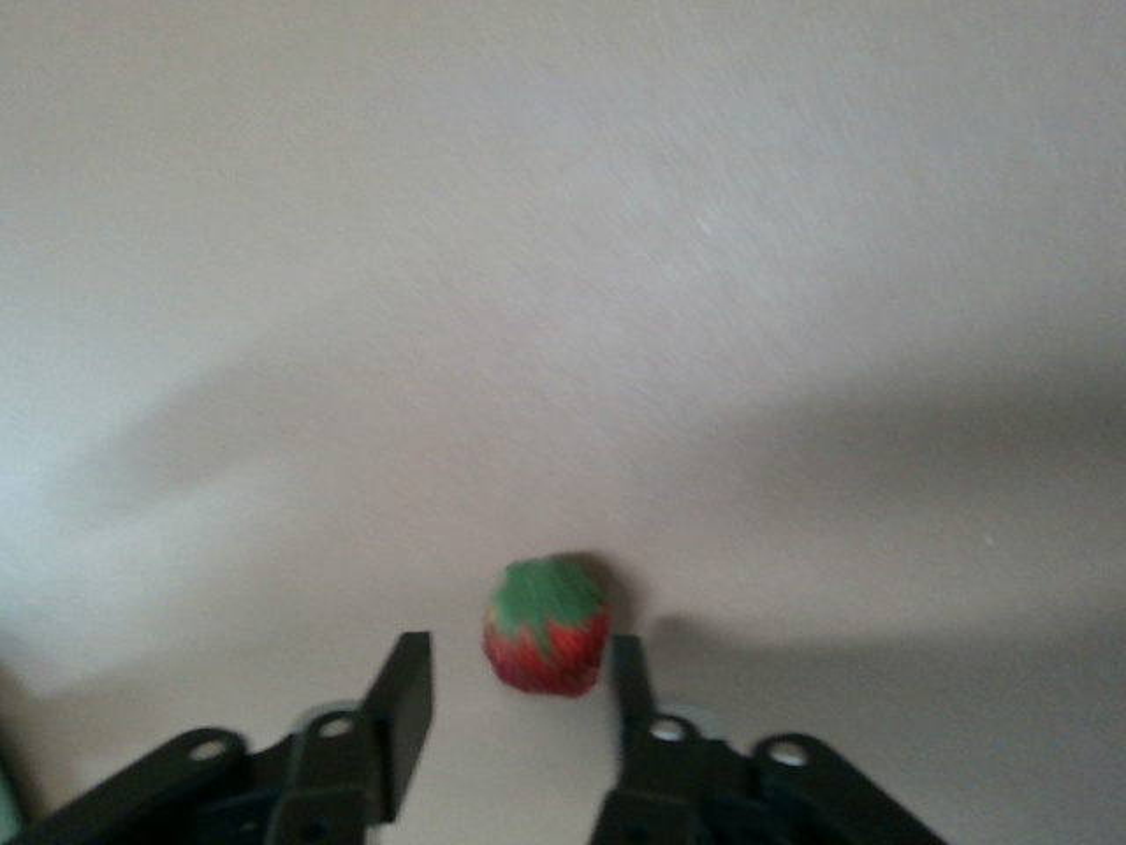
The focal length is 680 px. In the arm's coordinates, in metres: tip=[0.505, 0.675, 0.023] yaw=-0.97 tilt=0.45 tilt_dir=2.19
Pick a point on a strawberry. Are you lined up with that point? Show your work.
Strawberry: at (546, 620)
Where the gripper would land: (522, 673)
Gap right in the picture ≈ 0.005 m
Gap up in the picture ≈ 0.012 m
Picture right, in the arm's axes = (cos(yaw), sin(yaw)) = (cos(-0.97), sin(-0.97)) = (0.565, -0.825)
Picture up, in the arm's axes = (-sin(yaw), cos(yaw)) = (0.825, 0.565)
Move = gap right × picture right + gap up × picture up = 0.005 × (0.565, -0.825) + 0.012 × (0.825, 0.565) = (0.013, 0.003) m
New position = tip + move = (0.505, 0.675) + (0.013, 0.003) = (0.518, 0.678) m
Distance to move = √(0.013² + 0.003²) = 0.013 m
Lined up (within 0.02 m)? 0.013 < 0.02, so yes
